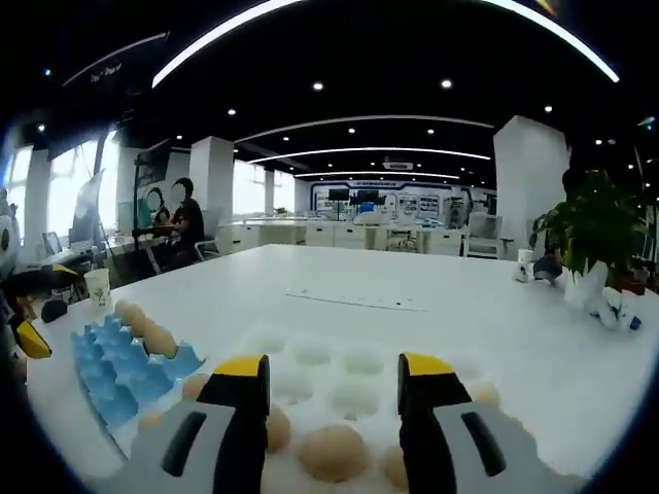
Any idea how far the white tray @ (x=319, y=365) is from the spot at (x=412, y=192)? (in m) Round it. 6.7 m
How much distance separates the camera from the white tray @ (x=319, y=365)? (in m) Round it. 0.2 m
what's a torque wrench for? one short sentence It tightens a bolt or nut to a set torque.
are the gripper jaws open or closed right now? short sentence The gripper jaws are open.
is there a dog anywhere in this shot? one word No
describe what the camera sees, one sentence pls A black gripper with yellow tips is over a white table with egg trays, in a large office with a black ceiling and strip lights.
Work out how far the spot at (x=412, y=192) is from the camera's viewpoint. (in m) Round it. 6.1 m
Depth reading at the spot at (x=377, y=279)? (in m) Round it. 0.6 m
